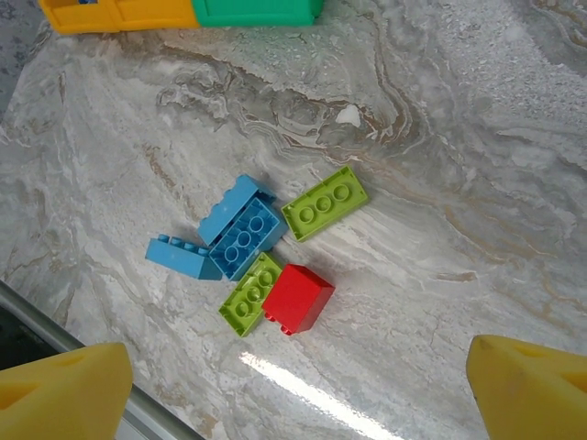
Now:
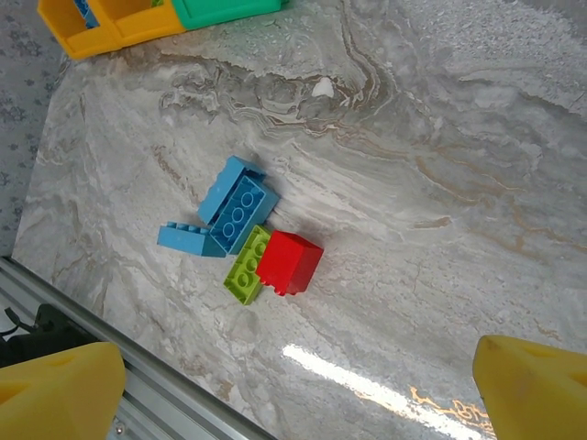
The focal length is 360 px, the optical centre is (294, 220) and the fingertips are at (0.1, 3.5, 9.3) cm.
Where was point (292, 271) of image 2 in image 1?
[304, 311]
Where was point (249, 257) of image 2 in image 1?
[251, 285]
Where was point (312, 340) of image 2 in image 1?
[313, 382]
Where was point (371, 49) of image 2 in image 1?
[405, 85]
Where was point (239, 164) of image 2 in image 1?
[252, 185]
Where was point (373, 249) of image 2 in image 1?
[390, 295]
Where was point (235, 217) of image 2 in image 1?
[240, 241]
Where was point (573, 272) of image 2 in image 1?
out of view
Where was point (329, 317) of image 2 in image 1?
[335, 360]
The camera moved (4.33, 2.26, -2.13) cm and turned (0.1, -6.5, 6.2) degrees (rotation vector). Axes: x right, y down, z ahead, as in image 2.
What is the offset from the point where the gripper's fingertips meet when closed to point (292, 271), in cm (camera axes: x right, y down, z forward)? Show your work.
Match in image 1: (304, 311)
Lens distortion: small
Corrected for the turn = (304, 311) rotated by (-0.1, 6.5, -6.2) degrees = (355, 309)
Parallax in x = 355 - 292 = 63 px
Pixels from centre = 355 - 294 = 61 px
Depth = (focal length · move right - pixels from centre · move ahead) / parallax = (360 · 4.33 - 61 · (-2.13)) / 63 = (1558.8 - (-129.93)) / 63 = 1688.73 / 63 = 26.8 cm
Right of the camera = (x - centre x) · depth / focal length = (292 - 294) · 26.8 / 360 = -0.1 cm
Down from the camera = (y - centre y) · depth / focal length = (271 - 220) · 26.8 / 360 = 3.8 cm
From the fingertips = (right, down, depth) - fingertips = (-0.1, 3.8, 26.8) - (0.1, 3.5, 9.3) = (-0.2, 0.3, 17.5) cm
Between the fingers? no
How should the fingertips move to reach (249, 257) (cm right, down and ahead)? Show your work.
Match in image 1: (251, 285)
Lens distortion: small
Corrected for the turn = (251, 285) rotated by (-0.1, 6.5, -6.2) degrees = (299, 287)
Parallax in x = 299 - 249 = 50 px
Pixels from centre = 299 - 294 = 5 px
Depth = (focal length · move right - pixels from centre · move ahead) / parallax = (360 · 4.33 - 5 · (-2.13)) / 50 = (1558.8 - (-10.65)) / 50 = 1569.45 / 50 = 31.4 cm
Right of the camera = (x - centre x) · depth / focal length = (249 - 294) · 31.4 / 360 = -3.9 cm
Down from the camera = (y - centre y) · depth / focal length = (257 - 220) · 31.4 / 360 = 3.2 cm
From the fingertips = (right, down, depth) - fingertips = (-3.9, 3.2, 31.4) - (0.1, 3.5, 9.3) = (-4.0, -0.3, 22.1) cm
Between the fingers? no
